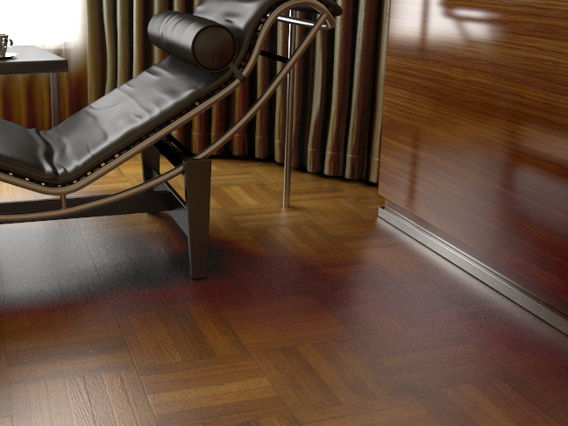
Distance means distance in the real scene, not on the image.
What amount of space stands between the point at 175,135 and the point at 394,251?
1.38m

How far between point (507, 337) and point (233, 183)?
145 centimetres

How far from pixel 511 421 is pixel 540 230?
0.57m

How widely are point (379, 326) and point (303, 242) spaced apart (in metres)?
0.60

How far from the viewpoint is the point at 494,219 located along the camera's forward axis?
2133 millimetres

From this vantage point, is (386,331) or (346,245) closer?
(386,331)

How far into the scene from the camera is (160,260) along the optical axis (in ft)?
7.48

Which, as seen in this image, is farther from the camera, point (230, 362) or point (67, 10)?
point (67, 10)

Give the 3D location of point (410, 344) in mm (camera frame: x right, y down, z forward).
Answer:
(293, 302, 1858)

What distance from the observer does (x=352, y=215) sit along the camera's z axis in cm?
277

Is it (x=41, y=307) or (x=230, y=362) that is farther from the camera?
(x=41, y=307)

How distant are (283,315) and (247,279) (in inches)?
9.6

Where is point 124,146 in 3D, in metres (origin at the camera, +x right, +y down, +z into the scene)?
(-0.42, -0.17, 2.01)

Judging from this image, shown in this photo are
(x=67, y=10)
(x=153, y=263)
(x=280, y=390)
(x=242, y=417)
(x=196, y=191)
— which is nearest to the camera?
(x=242, y=417)

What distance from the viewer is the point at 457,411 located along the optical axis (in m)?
1.60

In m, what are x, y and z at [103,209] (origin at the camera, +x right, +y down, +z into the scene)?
(-0.55, -0.01, 2.33)

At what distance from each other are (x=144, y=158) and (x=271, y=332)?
3.27 feet

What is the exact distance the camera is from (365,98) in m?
3.05

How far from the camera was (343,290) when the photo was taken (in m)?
2.13

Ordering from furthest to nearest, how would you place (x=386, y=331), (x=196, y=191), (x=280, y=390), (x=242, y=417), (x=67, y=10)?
(x=67, y=10) > (x=196, y=191) > (x=386, y=331) > (x=280, y=390) > (x=242, y=417)

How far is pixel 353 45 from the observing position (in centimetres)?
307

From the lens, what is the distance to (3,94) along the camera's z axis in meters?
3.55

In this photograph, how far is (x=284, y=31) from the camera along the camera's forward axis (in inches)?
125
